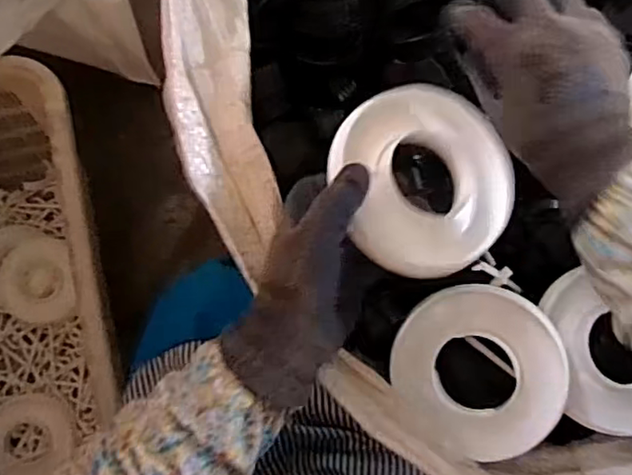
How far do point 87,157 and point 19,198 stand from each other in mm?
133

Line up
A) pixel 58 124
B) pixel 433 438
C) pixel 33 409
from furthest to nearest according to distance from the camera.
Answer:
1. pixel 33 409
2. pixel 58 124
3. pixel 433 438

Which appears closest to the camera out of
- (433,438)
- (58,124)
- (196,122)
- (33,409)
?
(196,122)

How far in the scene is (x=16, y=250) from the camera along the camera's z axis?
922mm

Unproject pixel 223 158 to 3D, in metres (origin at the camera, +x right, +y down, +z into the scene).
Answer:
(-0.066, -0.056, 0.435)

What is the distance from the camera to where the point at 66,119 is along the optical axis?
0.748 m

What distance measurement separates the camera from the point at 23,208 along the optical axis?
3.184ft

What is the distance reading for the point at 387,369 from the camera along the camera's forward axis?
19.48 inches

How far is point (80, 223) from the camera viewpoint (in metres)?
0.716

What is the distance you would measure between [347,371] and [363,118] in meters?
0.178

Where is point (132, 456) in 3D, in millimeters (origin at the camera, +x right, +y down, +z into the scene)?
(-108, 128, 359)

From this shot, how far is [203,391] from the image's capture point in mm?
358

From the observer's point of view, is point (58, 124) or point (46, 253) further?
point (46, 253)

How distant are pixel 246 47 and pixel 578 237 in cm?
25.8

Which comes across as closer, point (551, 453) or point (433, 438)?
point (433, 438)

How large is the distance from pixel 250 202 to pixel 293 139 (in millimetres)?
77

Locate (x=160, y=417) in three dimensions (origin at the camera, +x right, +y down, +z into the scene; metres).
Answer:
(-0.093, 0.106, 0.363)

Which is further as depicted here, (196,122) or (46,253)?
(46,253)

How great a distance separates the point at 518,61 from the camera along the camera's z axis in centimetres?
36.1

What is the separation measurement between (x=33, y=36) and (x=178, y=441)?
2.285ft

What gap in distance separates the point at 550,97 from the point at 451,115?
0.100m

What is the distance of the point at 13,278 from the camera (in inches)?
36.29

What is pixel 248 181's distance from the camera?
17.18 inches
